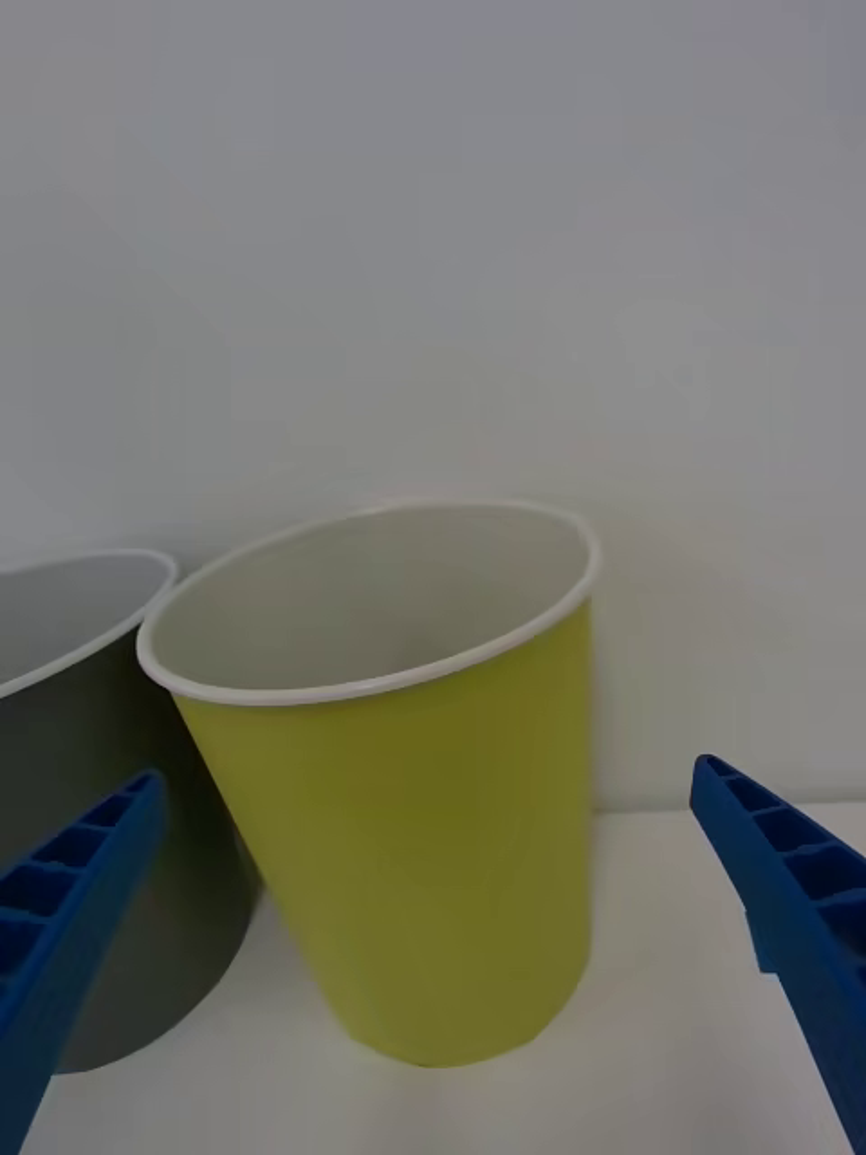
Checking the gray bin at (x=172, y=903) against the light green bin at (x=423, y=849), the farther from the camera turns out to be the gray bin.
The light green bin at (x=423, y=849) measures 6.5 in across.
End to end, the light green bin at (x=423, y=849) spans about 10.7 in.
